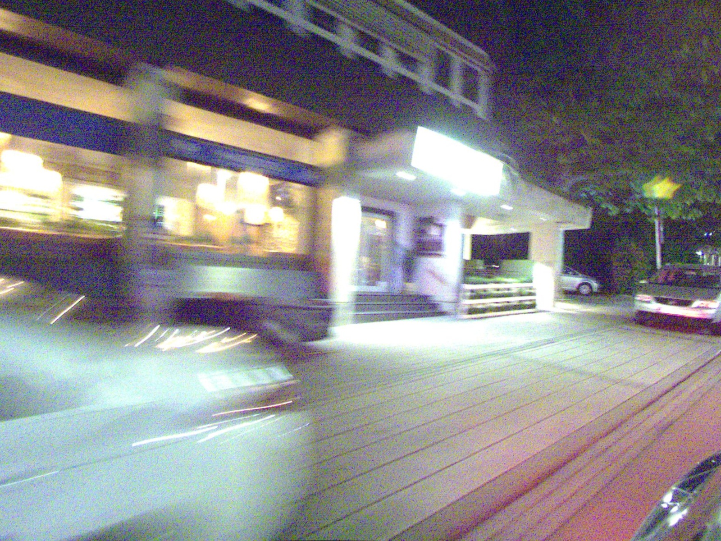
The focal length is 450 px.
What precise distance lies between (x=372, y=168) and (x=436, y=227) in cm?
361

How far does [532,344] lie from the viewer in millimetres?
8116

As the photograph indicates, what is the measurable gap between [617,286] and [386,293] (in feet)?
56.8

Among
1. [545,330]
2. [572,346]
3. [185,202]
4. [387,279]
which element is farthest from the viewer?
[185,202]

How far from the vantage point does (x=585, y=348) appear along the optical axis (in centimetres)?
813

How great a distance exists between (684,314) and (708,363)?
149 inches

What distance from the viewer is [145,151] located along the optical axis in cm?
632

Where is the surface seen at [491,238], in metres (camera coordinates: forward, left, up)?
(35.64, -10.14, 2.40)

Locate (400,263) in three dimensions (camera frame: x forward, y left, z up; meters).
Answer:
(12.20, -1.06, 0.18)

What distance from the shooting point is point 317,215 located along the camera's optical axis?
9.36 m

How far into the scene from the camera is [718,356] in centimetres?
836

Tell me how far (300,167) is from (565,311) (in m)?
8.83

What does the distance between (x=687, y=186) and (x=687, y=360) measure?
9636mm

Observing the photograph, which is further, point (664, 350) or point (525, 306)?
point (525, 306)

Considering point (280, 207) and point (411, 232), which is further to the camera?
point (411, 232)

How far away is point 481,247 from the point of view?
115ft

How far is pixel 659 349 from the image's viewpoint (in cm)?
853

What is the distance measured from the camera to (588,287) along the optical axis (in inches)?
890

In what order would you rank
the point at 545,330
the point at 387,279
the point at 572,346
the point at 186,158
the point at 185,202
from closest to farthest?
the point at 186,158 → the point at 572,346 → the point at 545,330 → the point at 387,279 → the point at 185,202

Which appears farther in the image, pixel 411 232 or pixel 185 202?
pixel 185 202

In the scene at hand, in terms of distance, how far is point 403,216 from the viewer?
12.2 metres

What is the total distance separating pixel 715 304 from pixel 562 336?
4.44 m

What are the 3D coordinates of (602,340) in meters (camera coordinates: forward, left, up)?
(8.95, -4.61, -1.29)
